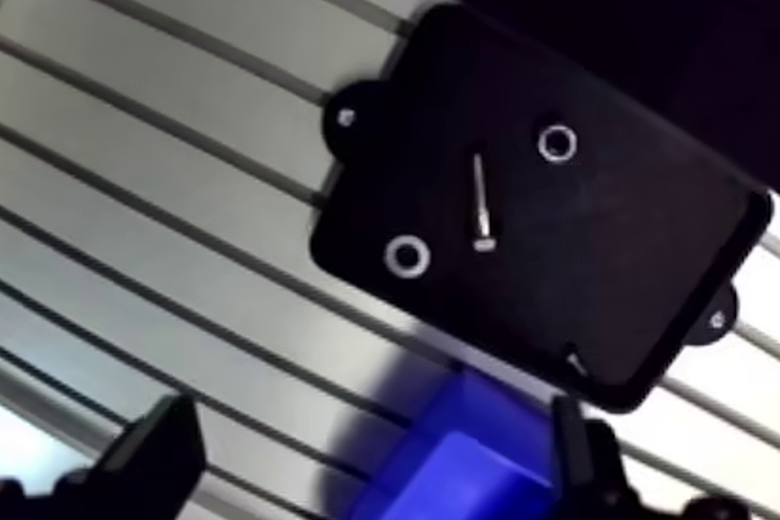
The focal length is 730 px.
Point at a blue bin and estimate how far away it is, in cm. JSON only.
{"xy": [462, 481], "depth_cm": 44.4}
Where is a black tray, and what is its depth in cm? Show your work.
Pixel: (631, 226)
Edge pixels: (329, 106), (715, 302)
Apparent size = √((715 − 329)² + (302 − 106)²) = 433 px
True size ≈ 22.1 cm
Distance from the camera = focal length × true size ÷ apparent size = 730 × 22.1 ÷ 433 = 37.3 cm
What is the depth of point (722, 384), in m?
0.413
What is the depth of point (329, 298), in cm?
39.7
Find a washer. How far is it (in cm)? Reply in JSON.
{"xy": [405, 270], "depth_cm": 37.6}
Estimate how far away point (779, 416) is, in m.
0.422
